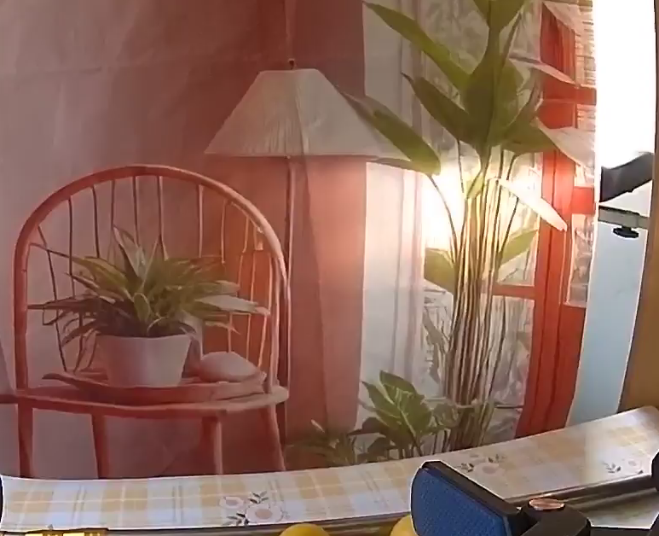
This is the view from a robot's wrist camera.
### Of the two, the spot at pixel (57, 10) and the spot at pixel (256, 352), which one is farther back?
The spot at pixel (256, 352)

### Depth reading at the spot at pixel (83, 452)?
Approx. 0.945 meters

### Less than 2 meters between the lens and the spot at pixel (631, 113)?
Yes

### Looking at this photo, what's the depth of the spot at pixel (360, 439)?
Approx. 1.014 meters

### Report the depth value at the spot at pixel (426, 366).
Approx. 0.991 meters

### What is the distance between the camera and the spot at pixel (378, 20)?
Approx. 0.845 meters

### In three-dimensional space, how far apart are the spot at pixel (360, 439) and the spot at pixel (256, 352)?
Approx. 0.231 meters

